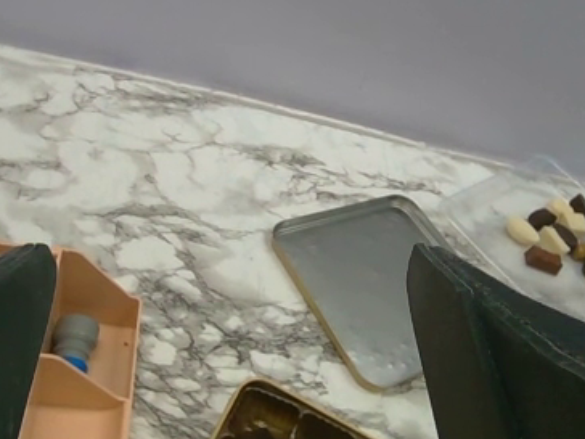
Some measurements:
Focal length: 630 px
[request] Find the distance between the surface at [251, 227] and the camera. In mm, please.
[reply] Roughly 619 mm.
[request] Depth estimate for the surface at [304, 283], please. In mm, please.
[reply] That's 583 mm.
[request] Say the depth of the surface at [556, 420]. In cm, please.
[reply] The surface at [556, 420] sits about 8.1 cm away.
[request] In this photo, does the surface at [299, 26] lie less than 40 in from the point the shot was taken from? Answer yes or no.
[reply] yes
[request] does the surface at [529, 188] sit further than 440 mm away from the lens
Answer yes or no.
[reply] yes
